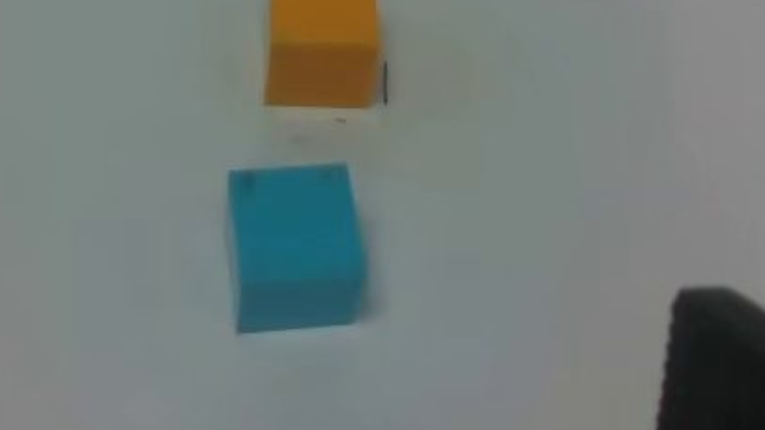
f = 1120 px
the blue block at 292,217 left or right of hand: Right.
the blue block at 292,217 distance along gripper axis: 220 millimetres.
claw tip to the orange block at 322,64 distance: 299 millimetres.
